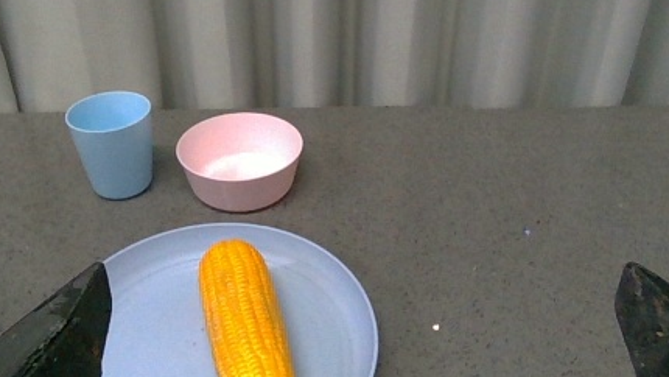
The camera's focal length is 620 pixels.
Can you measure the cup at (128,175) to the bowl at (238,156) in centimetres?
11.6 centimeters
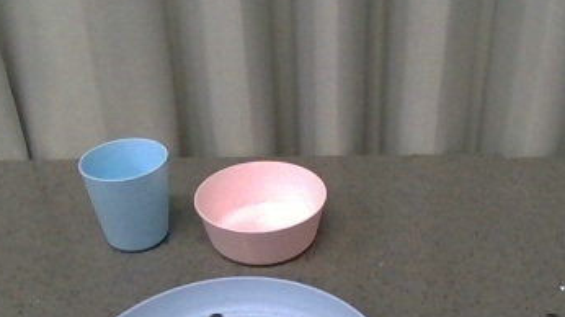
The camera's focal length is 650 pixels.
Can you measure the cup at (126,208) to the bowl at (260,208) in centimetres?
13.6 centimeters
